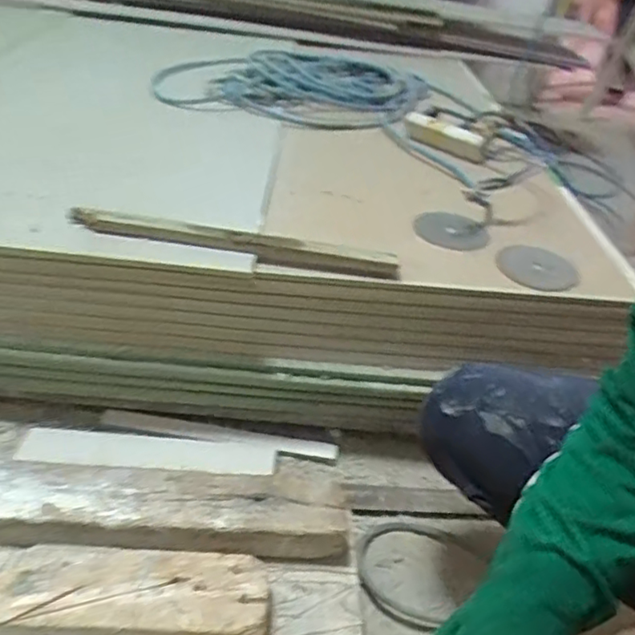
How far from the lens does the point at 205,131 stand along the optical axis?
1.099m

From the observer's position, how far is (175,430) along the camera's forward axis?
30.15 inches

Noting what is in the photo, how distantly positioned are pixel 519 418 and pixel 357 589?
26.4 centimetres

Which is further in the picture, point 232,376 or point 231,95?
point 231,95

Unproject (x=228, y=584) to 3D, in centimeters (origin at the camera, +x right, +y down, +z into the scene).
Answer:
(-8.0, 24.2, 54.3)

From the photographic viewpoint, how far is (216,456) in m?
0.765

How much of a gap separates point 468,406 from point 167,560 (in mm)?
307

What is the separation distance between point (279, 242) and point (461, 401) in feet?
0.889

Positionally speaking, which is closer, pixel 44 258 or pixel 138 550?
pixel 138 550

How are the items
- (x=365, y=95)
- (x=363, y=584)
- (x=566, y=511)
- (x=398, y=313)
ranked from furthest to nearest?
1. (x=365, y=95)
2. (x=398, y=313)
3. (x=363, y=584)
4. (x=566, y=511)

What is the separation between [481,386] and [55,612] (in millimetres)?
410

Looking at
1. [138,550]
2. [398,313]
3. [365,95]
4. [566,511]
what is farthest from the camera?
[365,95]

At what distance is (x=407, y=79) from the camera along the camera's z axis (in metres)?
1.259

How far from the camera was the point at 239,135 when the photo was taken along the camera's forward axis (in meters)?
1.190

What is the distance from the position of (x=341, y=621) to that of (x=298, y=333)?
303 millimetres

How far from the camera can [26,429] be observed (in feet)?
2.451

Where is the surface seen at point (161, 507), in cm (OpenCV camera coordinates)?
(-15.7, 19.1, 60.3)

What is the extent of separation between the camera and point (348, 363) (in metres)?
0.715

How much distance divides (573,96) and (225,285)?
7.224 feet

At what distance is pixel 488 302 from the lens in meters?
0.701

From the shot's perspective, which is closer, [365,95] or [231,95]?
[231,95]

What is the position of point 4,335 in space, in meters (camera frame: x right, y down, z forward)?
(-0.364, 0.021, 0.697)

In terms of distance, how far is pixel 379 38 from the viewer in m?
1.558
